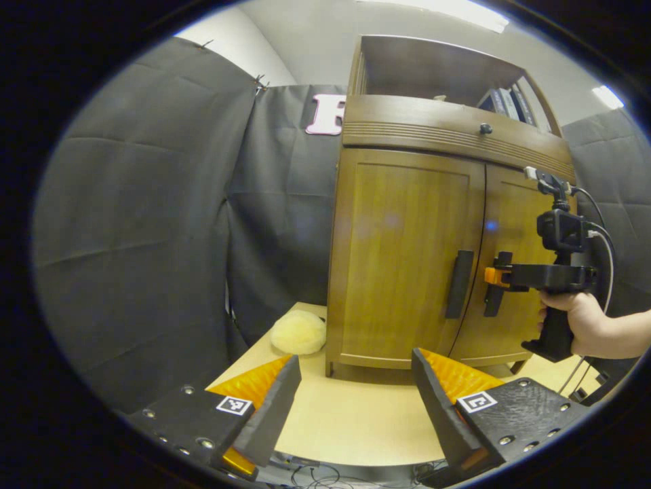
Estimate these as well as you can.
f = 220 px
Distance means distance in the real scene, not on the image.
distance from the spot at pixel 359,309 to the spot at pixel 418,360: 0.195 m
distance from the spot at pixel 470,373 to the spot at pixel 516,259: 0.265 m
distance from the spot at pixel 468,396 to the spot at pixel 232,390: 0.112 m
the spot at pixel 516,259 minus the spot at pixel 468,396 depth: 0.175 m
